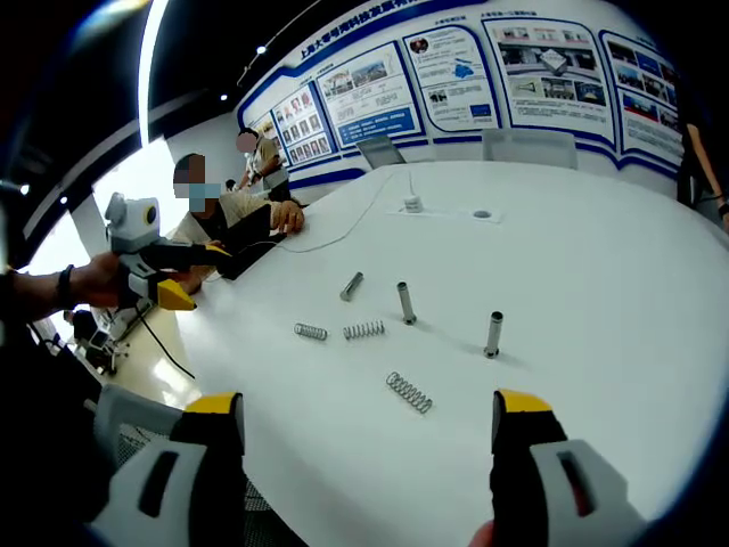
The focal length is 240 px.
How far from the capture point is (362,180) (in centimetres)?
101.0

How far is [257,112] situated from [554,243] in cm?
447.1

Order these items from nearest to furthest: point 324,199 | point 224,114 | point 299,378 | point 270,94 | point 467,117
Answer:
point 299,378
point 324,199
point 467,117
point 270,94
point 224,114

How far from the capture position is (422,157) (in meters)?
2.14

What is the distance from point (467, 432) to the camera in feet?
0.55

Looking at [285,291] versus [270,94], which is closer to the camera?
[285,291]

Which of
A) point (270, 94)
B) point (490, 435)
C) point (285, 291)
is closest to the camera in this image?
point (490, 435)

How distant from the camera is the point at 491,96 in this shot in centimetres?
131.3

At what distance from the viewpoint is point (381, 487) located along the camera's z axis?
0.15m

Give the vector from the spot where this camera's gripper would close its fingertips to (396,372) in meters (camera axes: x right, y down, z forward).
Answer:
(0.025, 0.033, 0.116)

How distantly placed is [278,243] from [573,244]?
0.73 meters

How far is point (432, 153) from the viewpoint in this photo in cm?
203.4

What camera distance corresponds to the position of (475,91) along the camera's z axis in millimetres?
1367

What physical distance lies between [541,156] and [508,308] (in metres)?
0.86

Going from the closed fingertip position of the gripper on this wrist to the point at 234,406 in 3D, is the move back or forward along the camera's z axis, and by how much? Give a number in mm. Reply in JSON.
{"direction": "back", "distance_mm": 45}

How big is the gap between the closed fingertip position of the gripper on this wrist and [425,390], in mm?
112

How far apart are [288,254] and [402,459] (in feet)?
1.71

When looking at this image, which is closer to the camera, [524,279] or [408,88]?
[524,279]

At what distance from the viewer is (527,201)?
467mm

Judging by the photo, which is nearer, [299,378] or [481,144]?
[299,378]

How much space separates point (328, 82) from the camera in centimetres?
203.2

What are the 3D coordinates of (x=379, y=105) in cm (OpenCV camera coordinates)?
(10.7, -181.2, 196.5)

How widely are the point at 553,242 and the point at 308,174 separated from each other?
357.6 cm

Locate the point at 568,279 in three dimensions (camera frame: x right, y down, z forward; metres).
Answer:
(0.284, -0.004, 0.254)

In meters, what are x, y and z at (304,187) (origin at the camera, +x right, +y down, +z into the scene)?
(-1.032, -1.517, 3.515)

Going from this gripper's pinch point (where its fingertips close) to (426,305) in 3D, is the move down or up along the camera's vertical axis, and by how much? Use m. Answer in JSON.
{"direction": "up", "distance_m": 0.031}

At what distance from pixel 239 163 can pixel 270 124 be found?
123.6cm
